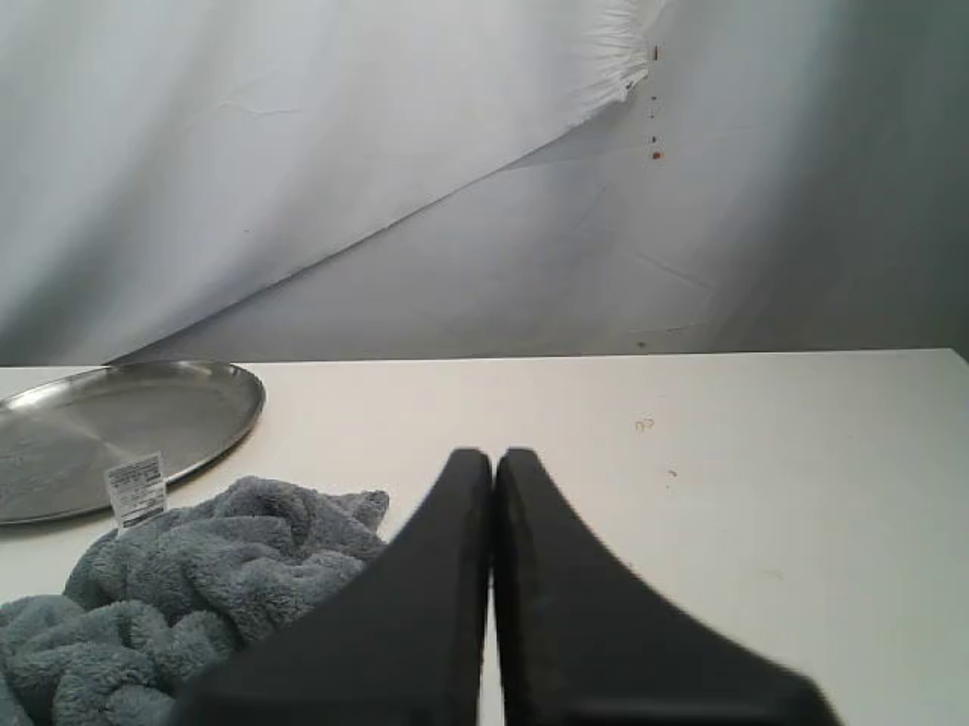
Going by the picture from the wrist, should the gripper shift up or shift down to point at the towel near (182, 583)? down
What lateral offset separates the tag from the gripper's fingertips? 19.9 cm to the left
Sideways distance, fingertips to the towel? 14.0 cm to the left
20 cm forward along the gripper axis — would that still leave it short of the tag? yes
